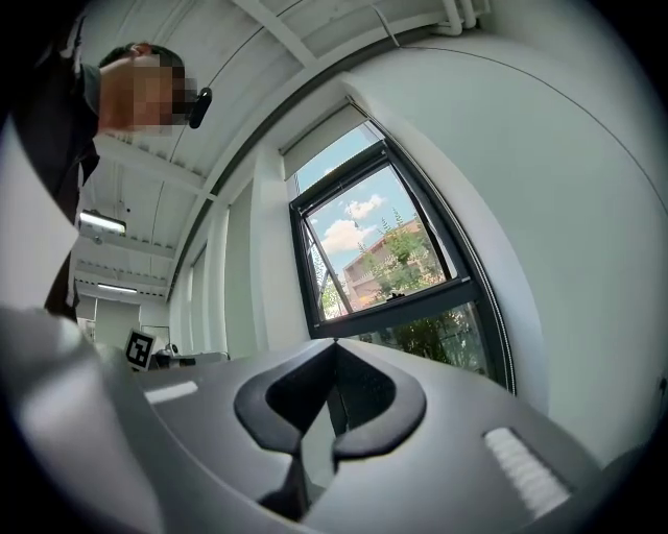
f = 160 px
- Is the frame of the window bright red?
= No, the window frame is dark grey or black.
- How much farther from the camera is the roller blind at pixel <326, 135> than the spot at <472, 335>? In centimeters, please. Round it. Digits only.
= 45
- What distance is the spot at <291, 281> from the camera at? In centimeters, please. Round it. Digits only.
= 76
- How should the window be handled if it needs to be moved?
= Gently, by its frame, without pressing the glass
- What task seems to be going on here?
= Unclear; no obvious task is visible
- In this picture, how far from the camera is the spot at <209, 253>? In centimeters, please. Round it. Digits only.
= 123
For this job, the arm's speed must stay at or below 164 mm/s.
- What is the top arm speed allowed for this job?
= 164 mm/s
